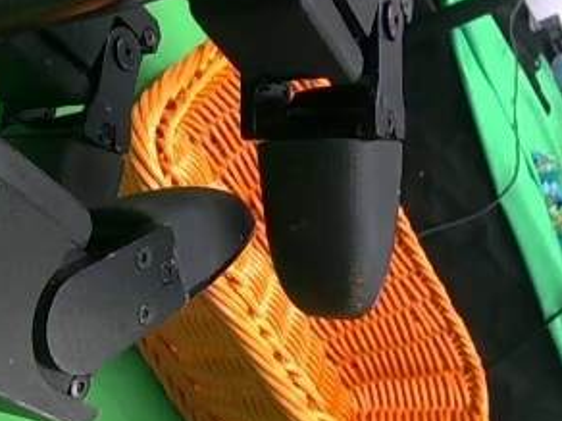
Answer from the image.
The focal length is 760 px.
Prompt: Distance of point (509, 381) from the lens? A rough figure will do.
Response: 1.01 metres

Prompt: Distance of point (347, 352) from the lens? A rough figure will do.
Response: 0.49 metres

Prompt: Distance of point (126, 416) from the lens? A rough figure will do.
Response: 0.34 metres

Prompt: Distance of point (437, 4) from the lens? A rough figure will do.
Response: 0.83 metres

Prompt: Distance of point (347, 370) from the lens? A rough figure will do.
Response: 0.50 metres

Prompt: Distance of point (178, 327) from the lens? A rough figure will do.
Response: 0.33 metres

